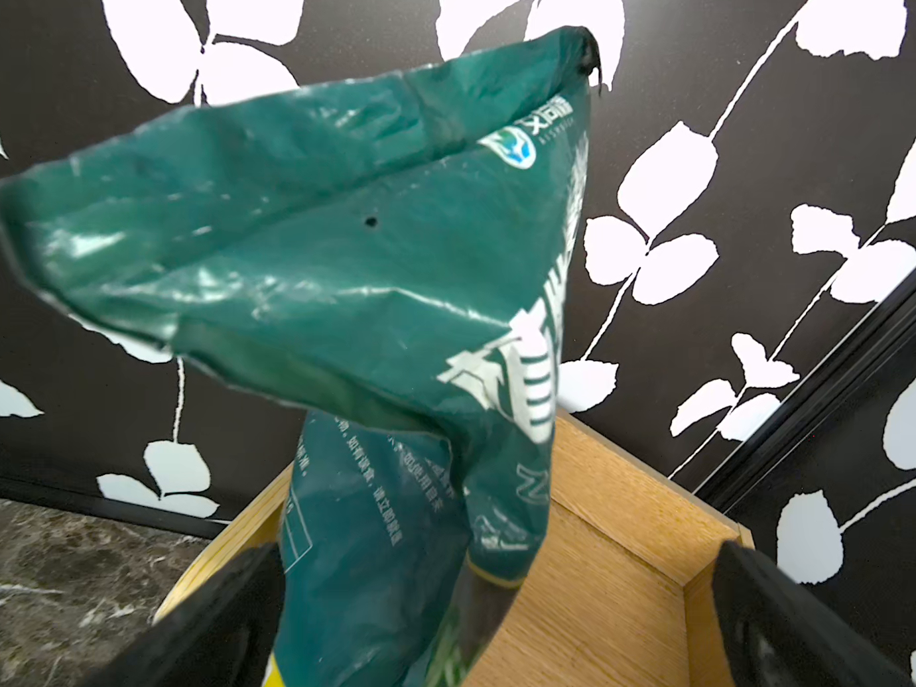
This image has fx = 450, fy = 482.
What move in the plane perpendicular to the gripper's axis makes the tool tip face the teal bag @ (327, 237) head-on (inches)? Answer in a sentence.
In the wrist camera view, aligning the jaws with the teal bag @ (327, 237) takes a move of 1.3 in to the left and 2.4 in up.
